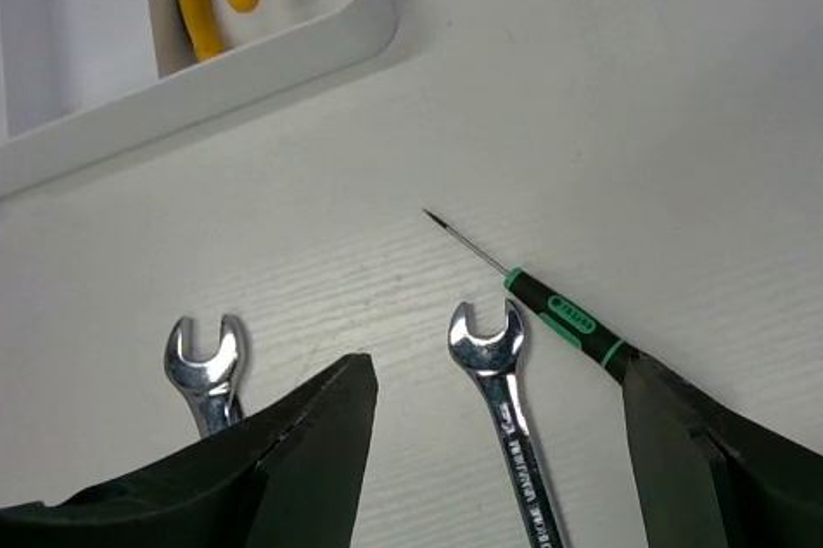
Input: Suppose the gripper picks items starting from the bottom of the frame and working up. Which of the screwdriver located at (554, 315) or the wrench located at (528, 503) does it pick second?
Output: the screwdriver
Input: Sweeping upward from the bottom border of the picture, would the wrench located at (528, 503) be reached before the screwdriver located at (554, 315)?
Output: yes
